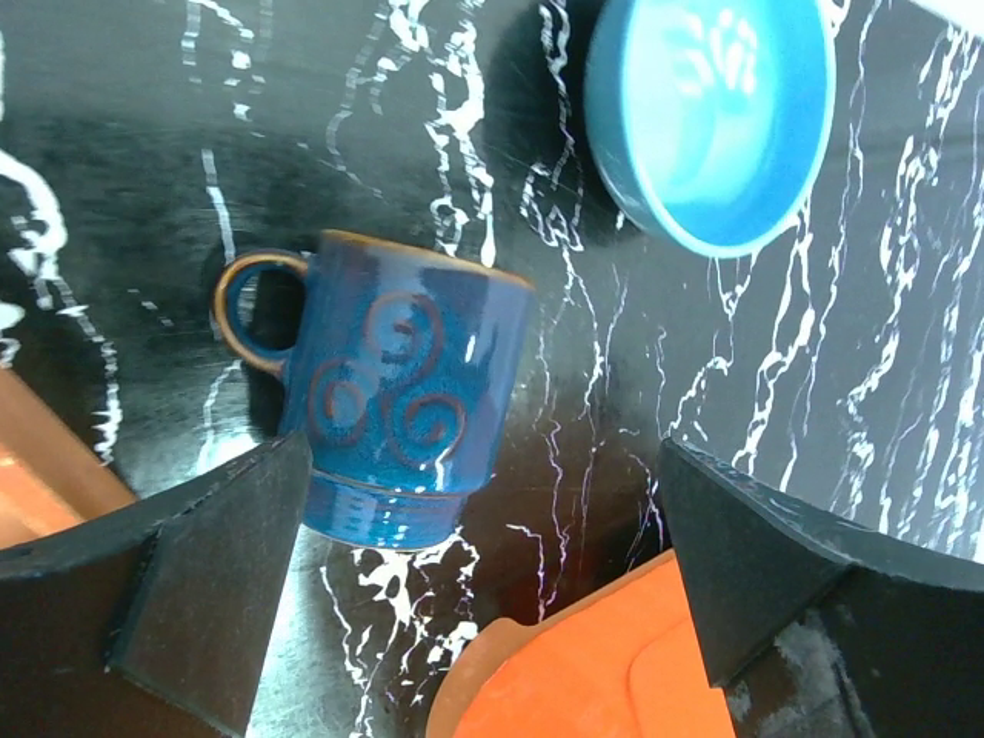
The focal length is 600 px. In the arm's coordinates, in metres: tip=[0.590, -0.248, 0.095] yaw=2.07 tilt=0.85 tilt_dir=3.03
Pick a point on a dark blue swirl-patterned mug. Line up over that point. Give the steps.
Dark blue swirl-patterned mug: at (397, 372)
Where the gripper would land: (461, 439)
Error right in the picture ≈ -0.016 m
Error up in the picture ≈ 0.019 m
Picture right, in the arm's axes = (cos(yaw), sin(yaw)) = (cos(2.07), sin(2.07)) = (-0.479, 0.878)
Picture up, in the arm's axes = (-sin(yaw), cos(yaw)) = (-0.878, -0.479)
Move = error right × picture right + error up × picture up = -0.016 × (-0.479, 0.878) + 0.019 × (-0.878, -0.479) = (-0.009, -0.023) m
New position = tip + move = (0.590, -0.248) + (-0.009, -0.023) = (0.581, -0.271) m
Distance to move = √((-0.009)² + (-0.023)²) = 0.025 m
Already lined up (within 0.02 m)? 0.025 ≥ 0.02, so no
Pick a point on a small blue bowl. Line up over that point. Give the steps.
Small blue bowl: at (709, 93)
Where the gripper would land: (461, 439)
Error right in the picture ≈ 0.143 m
Error up in the picture ≈ 0.116 m
Picture right, in the arm's axes = (cos(yaw), sin(yaw)) = (cos(2.07), sin(2.07)) = (-0.479, 0.878)
Picture up, in the arm's axes = (-sin(yaw), cos(yaw)) = (-0.878, -0.479)
Move = error right × picture right + error up × picture up = 0.143 × (-0.479, 0.878) + 0.116 × (-0.878, -0.479) = (-0.170, 0.070) m
New position = tip + move = (0.590, -0.248) + (-0.170, 0.070) = (0.420, -0.178) m
Distance to move = √((-0.170)² + 0.070²) = 0.184 m
Already lined up (within 0.02 m)? 0.184 ≥ 0.02, so no
